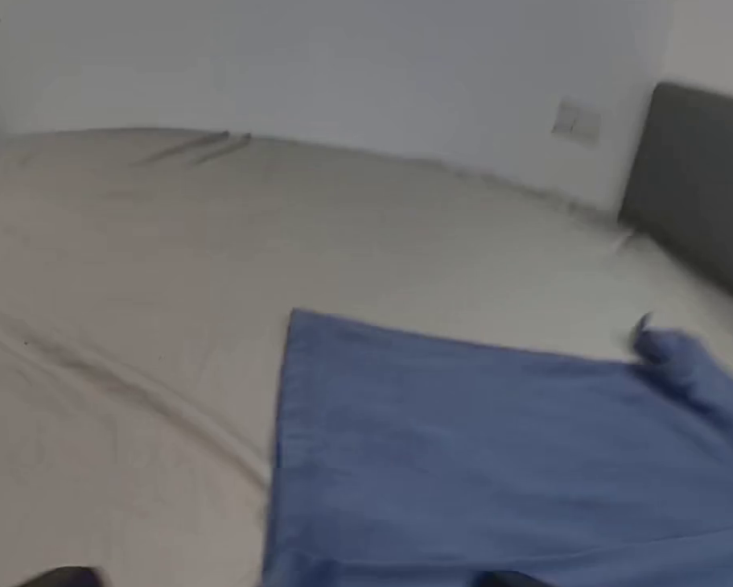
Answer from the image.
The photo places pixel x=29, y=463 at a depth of 21.0 cm.
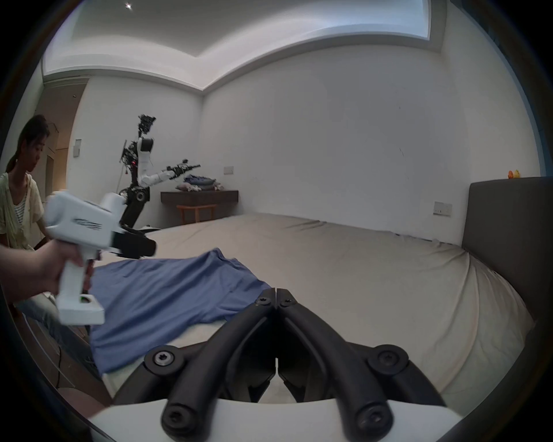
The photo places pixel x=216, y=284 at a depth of 43.2 cm.
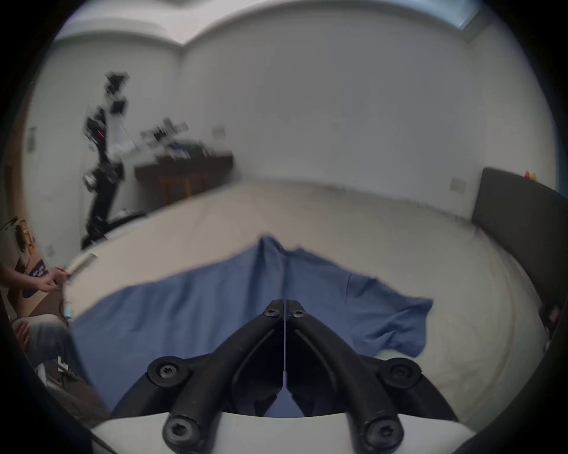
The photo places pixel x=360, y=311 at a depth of 26.2 cm.
